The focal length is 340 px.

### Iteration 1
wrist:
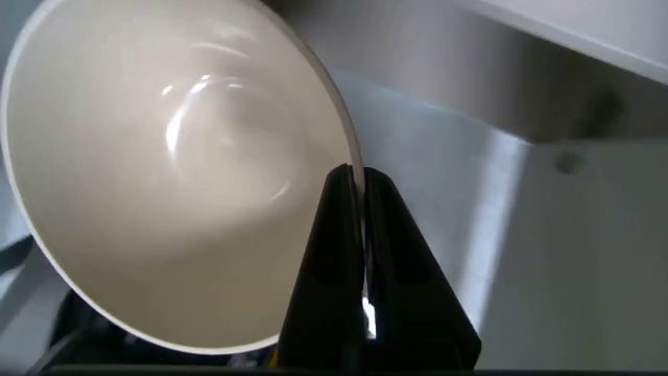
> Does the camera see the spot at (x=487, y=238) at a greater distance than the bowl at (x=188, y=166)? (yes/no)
yes

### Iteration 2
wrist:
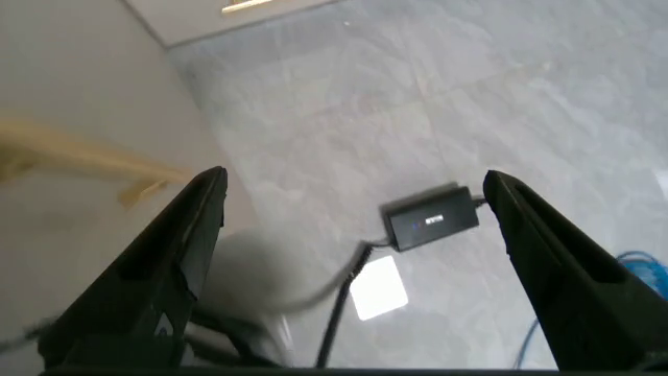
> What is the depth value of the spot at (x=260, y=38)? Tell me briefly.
Maybe 797 mm.
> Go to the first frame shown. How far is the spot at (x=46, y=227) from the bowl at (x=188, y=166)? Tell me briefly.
~71 mm
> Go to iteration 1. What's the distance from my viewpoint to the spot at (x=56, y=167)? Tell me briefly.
162 mm from the camera.
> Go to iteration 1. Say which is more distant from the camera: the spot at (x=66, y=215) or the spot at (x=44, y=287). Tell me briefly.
The spot at (x=44, y=287) is more distant.
